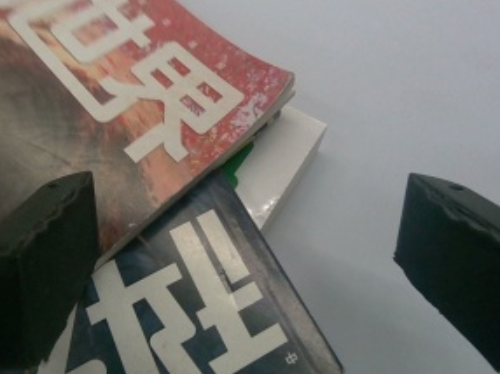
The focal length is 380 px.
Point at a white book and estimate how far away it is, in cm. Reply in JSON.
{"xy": [282, 159], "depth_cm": 12.8}
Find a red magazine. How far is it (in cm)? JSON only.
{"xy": [20, 93], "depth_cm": 11.7}
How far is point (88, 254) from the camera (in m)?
0.082
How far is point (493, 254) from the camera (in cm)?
6.3
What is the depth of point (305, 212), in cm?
13.7
